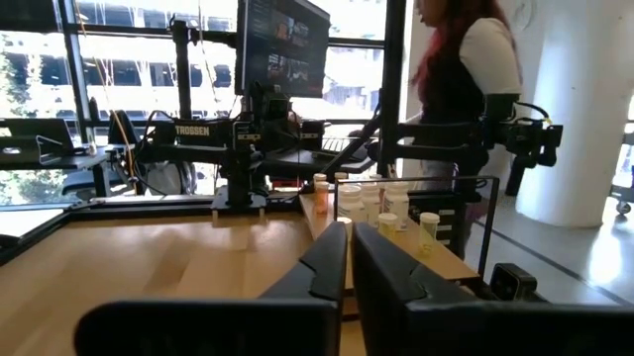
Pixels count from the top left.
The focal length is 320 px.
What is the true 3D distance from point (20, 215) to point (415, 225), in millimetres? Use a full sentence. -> From point (20, 215) to point (415, 225) it is 793 millimetres.
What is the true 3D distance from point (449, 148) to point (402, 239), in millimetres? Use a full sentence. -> From point (449, 148) to point (402, 239) it is 432 millimetres.
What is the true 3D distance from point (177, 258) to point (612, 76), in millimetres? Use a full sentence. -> From point (177, 258) to point (612, 76) it is 3043 millimetres.
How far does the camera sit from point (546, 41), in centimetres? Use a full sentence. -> Point (546, 41) appears at a camera distance of 255.6 centimetres.
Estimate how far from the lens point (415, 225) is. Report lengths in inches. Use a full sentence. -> The distance from the camera to point (415, 225) is 21.9 inches.
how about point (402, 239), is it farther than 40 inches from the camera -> No.
